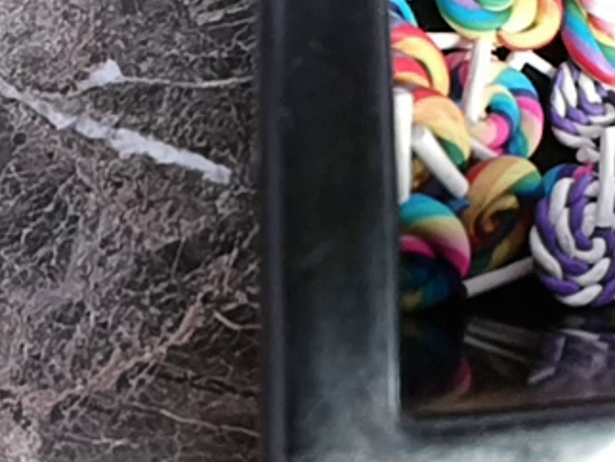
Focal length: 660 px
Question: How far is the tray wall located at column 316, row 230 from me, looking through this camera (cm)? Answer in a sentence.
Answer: The tray wall located at column 316, row 230 sits about 4.3 cm away.

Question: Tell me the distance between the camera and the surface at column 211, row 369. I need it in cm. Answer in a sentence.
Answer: Its depth is about 16.0 cm.

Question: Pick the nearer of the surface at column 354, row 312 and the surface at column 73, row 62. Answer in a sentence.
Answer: Pretty sure it's the surface at column 354, row 312.

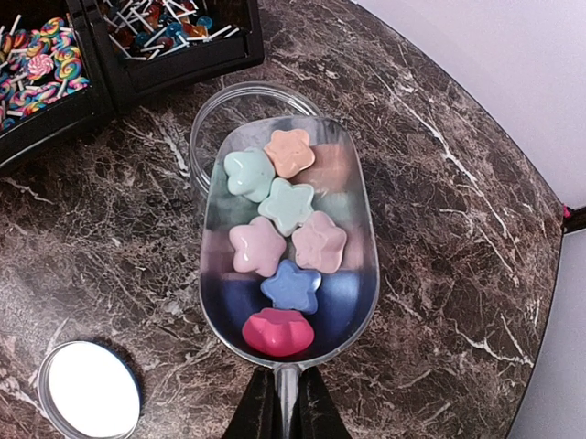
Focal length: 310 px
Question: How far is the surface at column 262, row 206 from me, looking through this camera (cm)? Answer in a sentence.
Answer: The surface at column 262, row 206 sits about 12.8 cm away.

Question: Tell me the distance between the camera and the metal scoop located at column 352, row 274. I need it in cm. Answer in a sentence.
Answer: Its depth is about 11.4 cm.

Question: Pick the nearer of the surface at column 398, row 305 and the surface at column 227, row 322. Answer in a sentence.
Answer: Pretty sure it's the surface at column 227, row 322.

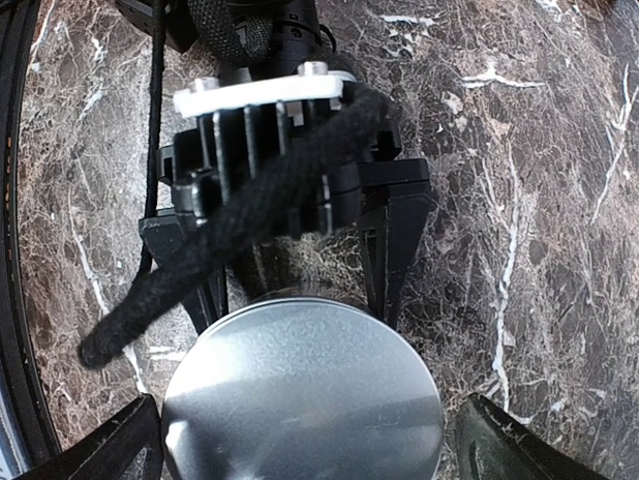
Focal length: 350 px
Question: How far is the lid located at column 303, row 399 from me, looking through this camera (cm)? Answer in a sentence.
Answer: The lid located at column 303, row 399 sits about 8.8 cm away.

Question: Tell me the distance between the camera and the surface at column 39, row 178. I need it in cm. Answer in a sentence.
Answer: Its depth is about 20.7 cm.

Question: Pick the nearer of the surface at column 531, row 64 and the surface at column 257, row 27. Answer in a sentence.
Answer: Pretty sure it's the surface at column 257, row 27.

